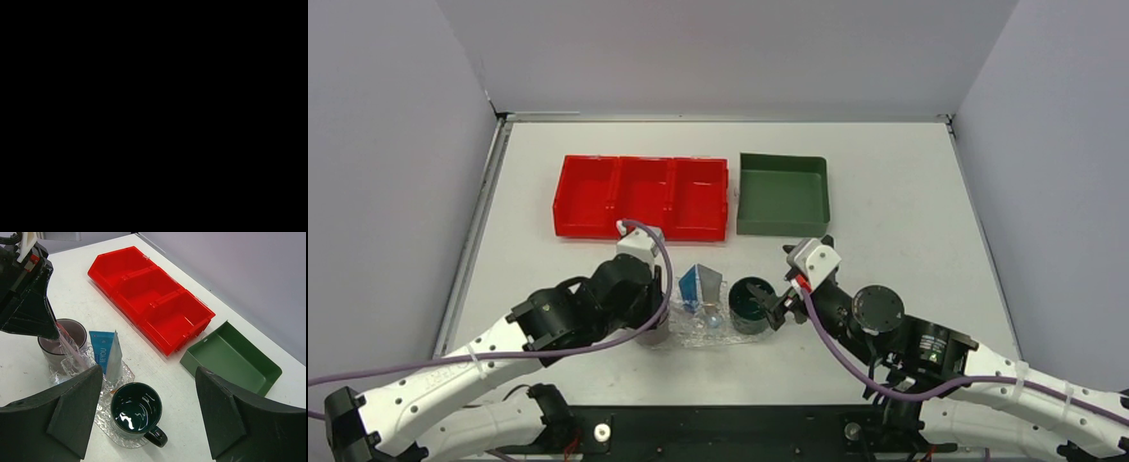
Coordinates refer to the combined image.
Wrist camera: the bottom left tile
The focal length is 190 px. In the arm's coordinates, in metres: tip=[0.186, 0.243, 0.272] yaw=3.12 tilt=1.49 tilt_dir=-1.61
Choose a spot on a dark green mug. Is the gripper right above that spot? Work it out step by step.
Dark green mug: at (137, 411)
Going straight down, the gripper lands at: (123, 434)
Offset right in the image ≈ 0.025 m
Offset up in the image ≈ 0.047 m
Image right, in the arm's axes = (cos(yaw), sin(yaw)) = (cos(3.12), sin(3.12)) = (-1.000, 0.022)
Image up, in the arm's axes = (-sin(yaw), cos(yaw)) = (-0.022, -1.000)
Move = offset right × image right + offset up × image up = 0.025 × (-1.000, 0.022) + 0.047 × (-0.022, -1.000) = (-0.026, -0.046) m
Goal = tip + move = (0.186, 0.243) + (-0.026, -0.046) = (0.160, 0.197) m
Distance to move = √((-0.026)² + (-0.046)²) = 0.053 m
Lined up (within 0.02 m)? 0.053 ≥ 0.02, so no
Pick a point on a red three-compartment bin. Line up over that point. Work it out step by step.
Red three-compartment bin: at (153, 303)
Going straight down, the gripper lands at: (123, 434)
Offset right in the image ≈ 0.045 m
Offset up in the image ≈ 0.300 m
Image right, in the arm's axes = (cos(yaw), sin(yaw)) = (cos(3.12), sin(3.12)) = (-1.000, 0.022)
Image up, in the arm's axes = (-sin(yaw), cos(yaw)) = (-0.022, -1.000)
Move = offset right × image right + offset up × image up = 0.045 × (-1.000, 0.022) + 0.300 × (-0.022, -1.000) = (-0.052, -0.299) m
Goal = tip + move = (0.186, 0.243) + (-0.052, -0.299) = (0.134, -0.056) m
Distance to move = √((-0.052)² + (-0.299)²) = 0.303 m
Lined up before the move (within 0.02 m)? 0.303 ≥ 0.02, so no
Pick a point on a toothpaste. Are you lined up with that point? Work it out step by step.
Toothpaste: at (113, 357)
Going straight down, the gripper lands at: (123, 434)
Offset right in the image ≈ -0.033 m
Offset up in the image ≈ 0.087 m
Image right, in the arm's axes = (cos(yaw), sin(yaw)) = (cos(3.12), sin(3.12)) = (-1.000, 0.022)
Image up, in the arm's axes = (-sin(yaw), cos(yaw)) = (-0.022, -1.000)
Move = offset right × image right + offset up × image up = -0.033 × (-1.000, 0.022) + 0.087 × (-0.022, -1.000) = (0.031, -0.088) m
Goal = tip + move = (0.186, 0.243) + (0.031, -0.088) = (0.217, 0.155) m
Distance to move = √(0.031² + (-0.088)²) = 0.093 m
Lined up (within 0.02 m)? 0.093 ≥ 0.02, so no
